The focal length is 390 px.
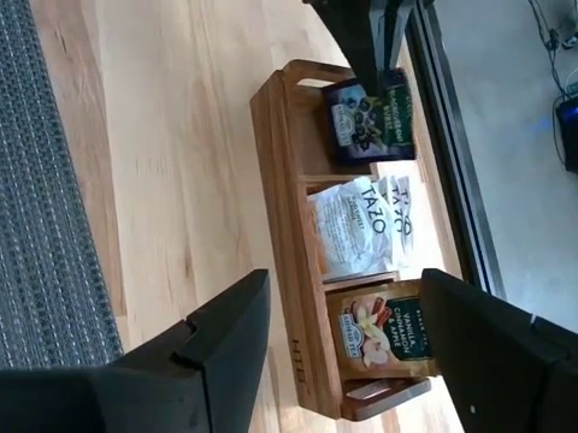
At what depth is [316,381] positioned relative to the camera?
26.3 cm

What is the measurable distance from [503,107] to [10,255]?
2.285 m

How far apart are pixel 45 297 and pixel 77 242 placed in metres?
0.035

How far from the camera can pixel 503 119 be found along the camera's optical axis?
6.478 feet

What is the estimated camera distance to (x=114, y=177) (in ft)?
0.861

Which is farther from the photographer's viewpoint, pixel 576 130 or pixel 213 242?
pixel 576 130

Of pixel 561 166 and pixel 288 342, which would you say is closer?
pixel 288 342

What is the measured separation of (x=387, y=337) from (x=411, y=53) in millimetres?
322

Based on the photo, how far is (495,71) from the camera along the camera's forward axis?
2.055 metres

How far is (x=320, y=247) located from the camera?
28.3cm

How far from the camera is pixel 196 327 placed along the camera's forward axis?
0.235ft

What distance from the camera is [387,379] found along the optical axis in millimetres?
274

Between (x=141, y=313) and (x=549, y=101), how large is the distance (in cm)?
273.0

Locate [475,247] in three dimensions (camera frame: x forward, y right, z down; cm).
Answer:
(40.0, 19.7, 3.3)

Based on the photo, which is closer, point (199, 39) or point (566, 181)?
point (199, 39)

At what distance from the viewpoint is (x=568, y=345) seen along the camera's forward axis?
6.0 cm

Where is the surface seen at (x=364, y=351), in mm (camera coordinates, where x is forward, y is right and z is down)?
(276, 54, 97)
